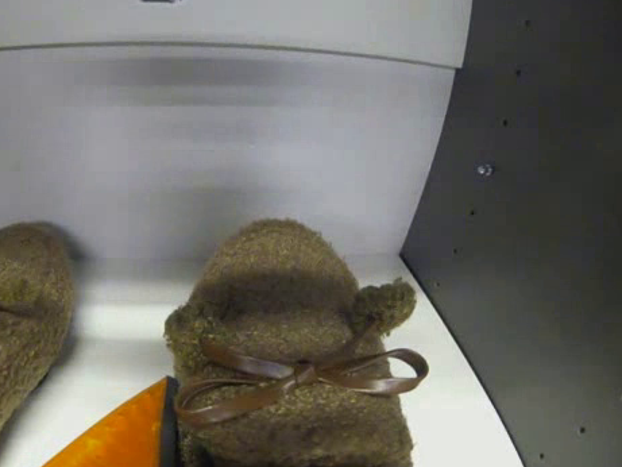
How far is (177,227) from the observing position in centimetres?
26.7

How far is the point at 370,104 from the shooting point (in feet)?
0.815

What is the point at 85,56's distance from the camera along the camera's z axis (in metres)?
0.182

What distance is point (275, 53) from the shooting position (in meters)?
0.212

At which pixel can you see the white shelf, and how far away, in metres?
(118, 344), 0.220 metres

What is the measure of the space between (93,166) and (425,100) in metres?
0.204

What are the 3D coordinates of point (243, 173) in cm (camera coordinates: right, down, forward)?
(-3.9, -4.0, 25.4)

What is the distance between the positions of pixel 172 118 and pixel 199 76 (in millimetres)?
30

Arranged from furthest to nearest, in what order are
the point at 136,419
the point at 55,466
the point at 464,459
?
the point at 464,459
the point at 136,419
the point at 55,466

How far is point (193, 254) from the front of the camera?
0.285 m

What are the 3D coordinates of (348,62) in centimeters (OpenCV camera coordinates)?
(2.5, -10.5, 22.8)

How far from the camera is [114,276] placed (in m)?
0.263

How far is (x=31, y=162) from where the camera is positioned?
0.687 feet

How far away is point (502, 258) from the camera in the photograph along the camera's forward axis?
0.229 meters

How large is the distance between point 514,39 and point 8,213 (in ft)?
1.038

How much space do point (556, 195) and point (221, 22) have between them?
0.189 m

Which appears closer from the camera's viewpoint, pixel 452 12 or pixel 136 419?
pixel 136 419

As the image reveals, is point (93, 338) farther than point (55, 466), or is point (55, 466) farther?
point (93, 338)
